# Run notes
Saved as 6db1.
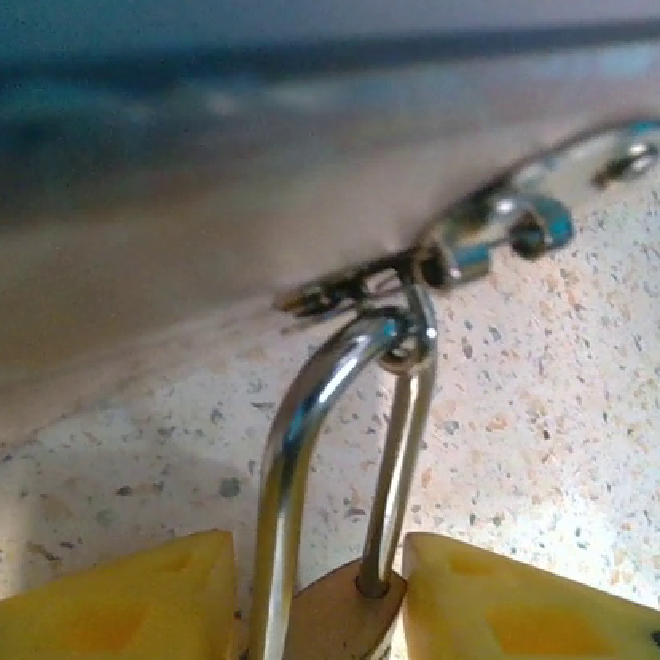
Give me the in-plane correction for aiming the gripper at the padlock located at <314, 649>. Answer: Left by 0.0 in and down by 0.3 in
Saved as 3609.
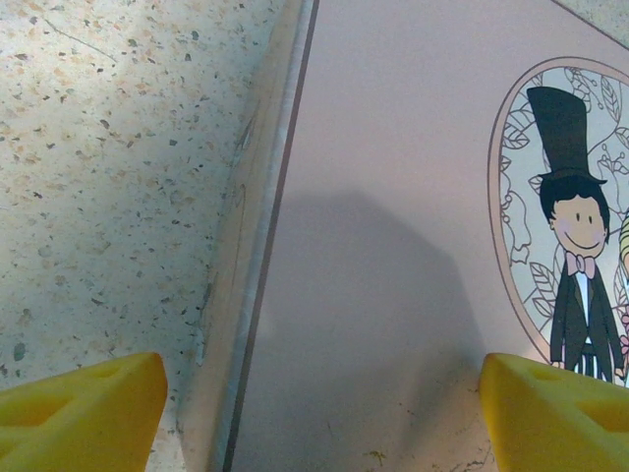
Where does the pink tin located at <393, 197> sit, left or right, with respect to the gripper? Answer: Right
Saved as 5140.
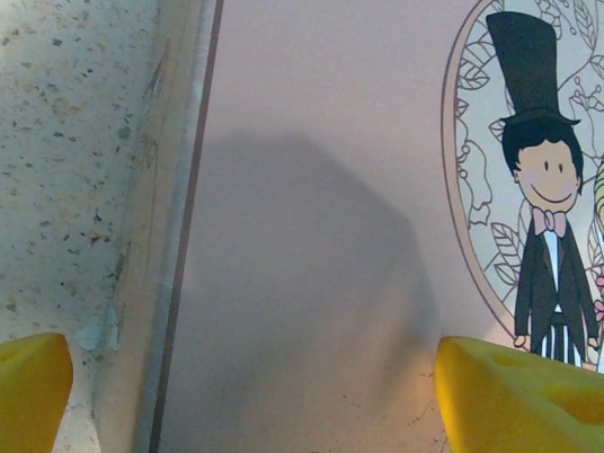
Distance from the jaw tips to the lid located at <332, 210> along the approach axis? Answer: About 0.7 in
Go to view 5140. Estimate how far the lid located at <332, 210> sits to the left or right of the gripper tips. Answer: Right by 0.7 in
